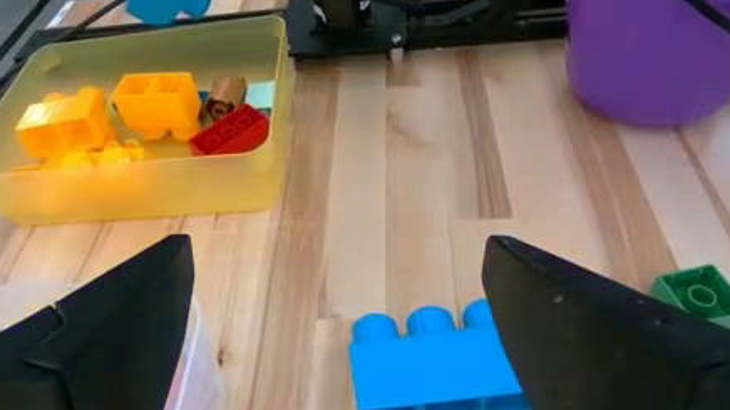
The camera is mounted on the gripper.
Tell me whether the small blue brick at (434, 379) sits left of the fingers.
No.
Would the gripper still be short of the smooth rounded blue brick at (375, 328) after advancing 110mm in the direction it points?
Yes.
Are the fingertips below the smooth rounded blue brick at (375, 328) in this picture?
No.
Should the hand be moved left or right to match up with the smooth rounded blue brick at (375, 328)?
right
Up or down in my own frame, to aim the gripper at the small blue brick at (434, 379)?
down
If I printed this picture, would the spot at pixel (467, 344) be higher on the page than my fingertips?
No.
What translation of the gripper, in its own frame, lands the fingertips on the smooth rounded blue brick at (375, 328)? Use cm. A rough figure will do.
right by 4, down by 13, forward by 16
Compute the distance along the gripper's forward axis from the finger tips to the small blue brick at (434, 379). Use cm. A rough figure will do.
13
